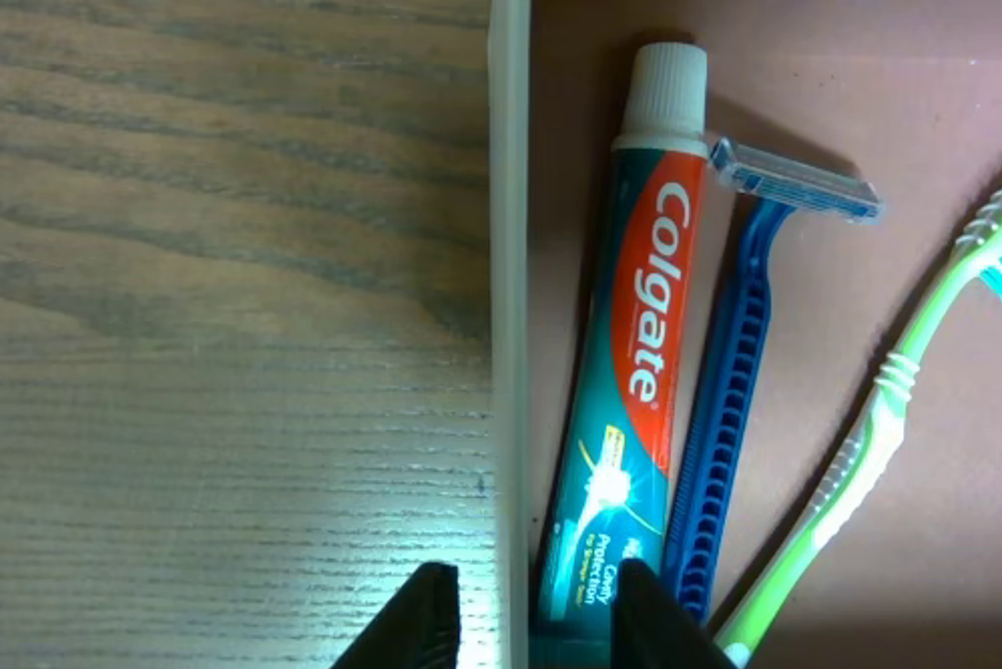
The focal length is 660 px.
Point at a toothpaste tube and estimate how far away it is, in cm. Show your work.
Pixel: (615, 465)
Opposite edges: (583, 664), (688, 46)
Apparent span = sqrt((688 - 583)^2 + (664 - 46)^2) = 627 px
Actual span ≈ 14.2 cm
Distance = focal length * actual span / apparent span = 660 * 14.2 / 627 = 14.9 cm
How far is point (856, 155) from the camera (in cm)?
15.8
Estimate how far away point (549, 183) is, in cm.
15.2
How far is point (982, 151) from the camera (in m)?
0.159
